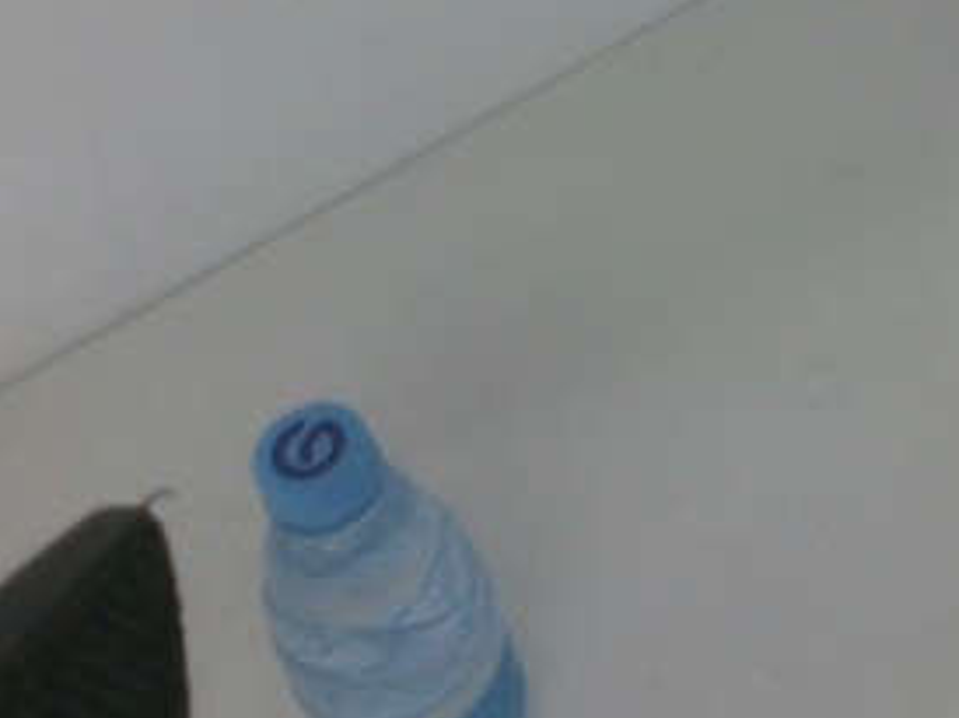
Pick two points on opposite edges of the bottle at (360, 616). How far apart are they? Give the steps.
Actual size ≈ 6.1 cm
Opposite edges: (276, 648), (482, 571)
Apparent size = √((482 - 276)² + (648 - 571)²) = 220 px
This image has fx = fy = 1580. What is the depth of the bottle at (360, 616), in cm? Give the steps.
Distance from the camera = focal length · actual size / apparent size = 1580 · 6.1 / 220 = 43.8 cm
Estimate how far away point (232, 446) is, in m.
0.63
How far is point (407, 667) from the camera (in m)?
0.44
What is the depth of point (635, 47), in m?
0.76
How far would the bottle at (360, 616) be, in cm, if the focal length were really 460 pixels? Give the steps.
Distance from the camera = focal length · actual size / apparent size = 460 · 6.1 / 220 = 12.8 cm
